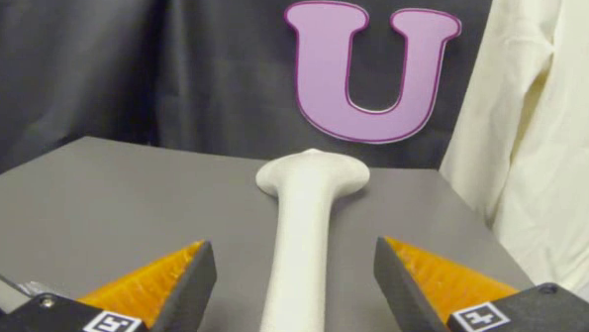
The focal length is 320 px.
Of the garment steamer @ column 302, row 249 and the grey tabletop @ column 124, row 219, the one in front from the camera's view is the garment steamer.
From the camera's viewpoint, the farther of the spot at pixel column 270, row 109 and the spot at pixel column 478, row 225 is the spot at pixel column 270, row 109.
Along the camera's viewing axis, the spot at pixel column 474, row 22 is 18.3 in out.
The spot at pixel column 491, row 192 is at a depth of 10.7 in.
